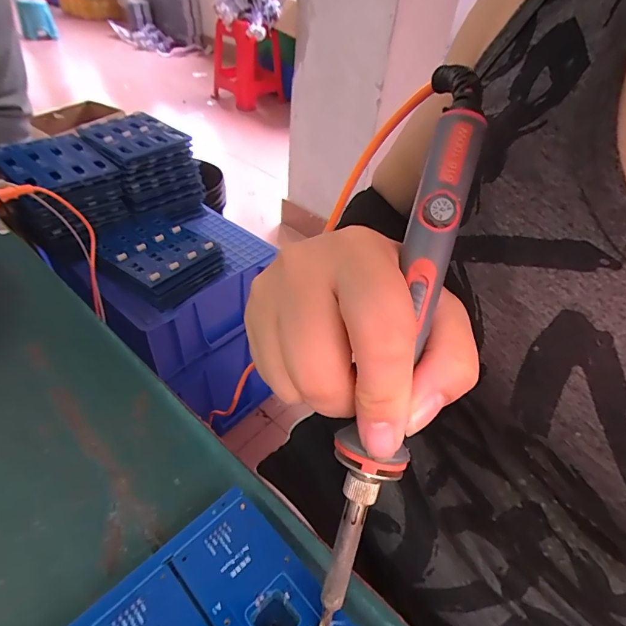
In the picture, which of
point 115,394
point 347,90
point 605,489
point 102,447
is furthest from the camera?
point 347,90

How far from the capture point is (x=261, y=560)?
0.17 meters

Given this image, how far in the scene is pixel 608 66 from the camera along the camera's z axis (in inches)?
5.81

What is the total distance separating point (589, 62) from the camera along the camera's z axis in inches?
6.07

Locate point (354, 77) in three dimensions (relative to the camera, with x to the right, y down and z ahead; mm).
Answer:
(133, -765, 1311)

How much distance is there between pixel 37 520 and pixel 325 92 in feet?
4.82

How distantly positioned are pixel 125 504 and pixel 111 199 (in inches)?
30.20

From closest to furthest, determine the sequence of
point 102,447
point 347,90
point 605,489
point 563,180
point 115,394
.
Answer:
point 605,489
point 563,180
point 102,447
point 115,394
point 347,90

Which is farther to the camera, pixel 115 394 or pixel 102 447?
pixel 115 394

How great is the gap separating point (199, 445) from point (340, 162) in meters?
1.55

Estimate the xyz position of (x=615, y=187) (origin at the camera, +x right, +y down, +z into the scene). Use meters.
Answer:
(0.105, -0.044, 0.141)

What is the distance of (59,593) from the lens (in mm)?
167

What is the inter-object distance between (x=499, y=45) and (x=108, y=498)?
285 millimetres

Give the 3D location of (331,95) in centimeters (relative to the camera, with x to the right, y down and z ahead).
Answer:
(6.3, -74.1, 137.1)

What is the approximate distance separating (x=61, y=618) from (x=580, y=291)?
23.7 cm

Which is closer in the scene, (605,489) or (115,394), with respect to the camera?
(605,489)

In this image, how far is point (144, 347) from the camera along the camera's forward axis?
763 mm

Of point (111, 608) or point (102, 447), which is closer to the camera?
point (111, 608)

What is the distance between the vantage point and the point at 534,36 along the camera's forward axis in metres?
0.18

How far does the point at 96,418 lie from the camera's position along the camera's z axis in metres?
0.23

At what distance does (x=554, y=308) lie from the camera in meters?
0.14

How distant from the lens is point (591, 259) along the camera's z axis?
141 millimetres

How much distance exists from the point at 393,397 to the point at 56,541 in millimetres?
170
